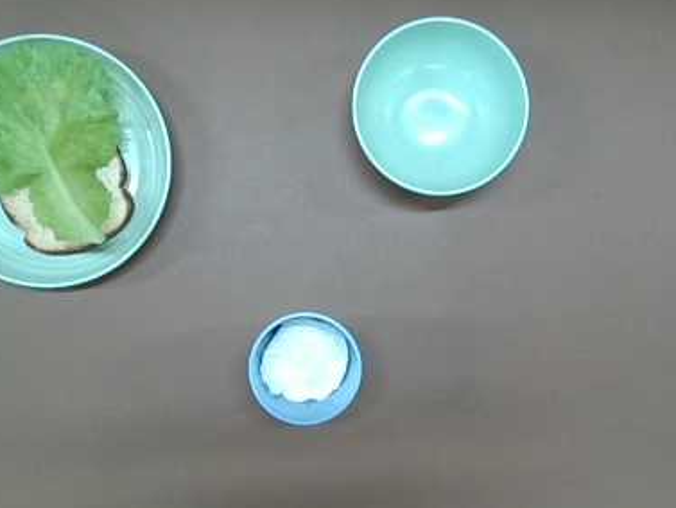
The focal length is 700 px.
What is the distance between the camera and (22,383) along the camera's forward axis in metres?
0.58

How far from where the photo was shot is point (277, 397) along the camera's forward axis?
0.55 m

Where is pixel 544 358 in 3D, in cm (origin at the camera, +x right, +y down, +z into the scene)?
(17.6, 8.9, 59.0)

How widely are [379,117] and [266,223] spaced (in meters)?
0.13

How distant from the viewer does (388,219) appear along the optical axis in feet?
1.94

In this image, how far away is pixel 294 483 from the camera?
580 millimetres

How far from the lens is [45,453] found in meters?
0.57

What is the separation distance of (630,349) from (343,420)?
25.5 cm

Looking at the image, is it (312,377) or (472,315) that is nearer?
(312,377)

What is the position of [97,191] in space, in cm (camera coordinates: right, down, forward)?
(-19.0, -4.9, 55.2)

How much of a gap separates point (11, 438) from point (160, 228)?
0.22m

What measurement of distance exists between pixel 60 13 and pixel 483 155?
1.200ft

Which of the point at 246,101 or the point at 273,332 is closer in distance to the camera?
the point at 273,332

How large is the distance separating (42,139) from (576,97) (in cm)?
43.7

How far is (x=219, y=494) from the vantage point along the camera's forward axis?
0.58 m

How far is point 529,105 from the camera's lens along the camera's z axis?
0.60 metres

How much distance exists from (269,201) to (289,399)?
16.4 centimetres

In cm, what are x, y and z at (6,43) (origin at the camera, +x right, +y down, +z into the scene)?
(-26.2, -16.5, 55.9)

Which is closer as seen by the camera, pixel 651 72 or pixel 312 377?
pixel 312 377

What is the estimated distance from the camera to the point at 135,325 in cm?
58.0

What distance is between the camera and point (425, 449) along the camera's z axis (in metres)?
0.58
